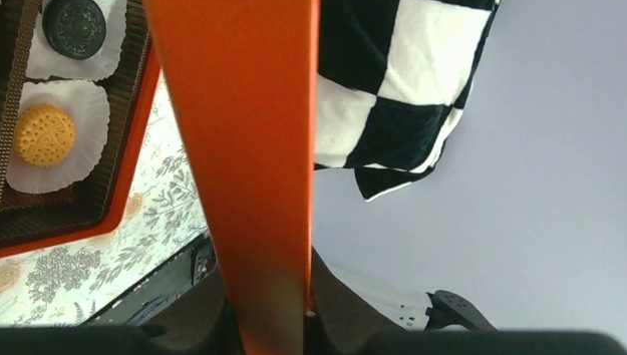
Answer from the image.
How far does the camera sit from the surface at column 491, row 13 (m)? The camera sees the surface at column 491, row 13 at a depth of 0.638 m.
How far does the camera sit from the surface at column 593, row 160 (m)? The camera sees the surface at column 593, row 160 at a depth of 0.765 m.
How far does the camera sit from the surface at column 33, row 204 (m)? The camera sees the surface at column 33, row 204 at a depth of 0.325 m.
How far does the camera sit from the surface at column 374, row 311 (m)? The camera sees the surface at column 374, row 311 at a depth of 0.083 m.
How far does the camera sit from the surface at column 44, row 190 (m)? The camera sees the surface at column 44, row 190 at a depth of 0.325 m.
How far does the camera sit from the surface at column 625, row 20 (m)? The camera sees the surface at column 625, row 20 at a depth of 0.677 m.
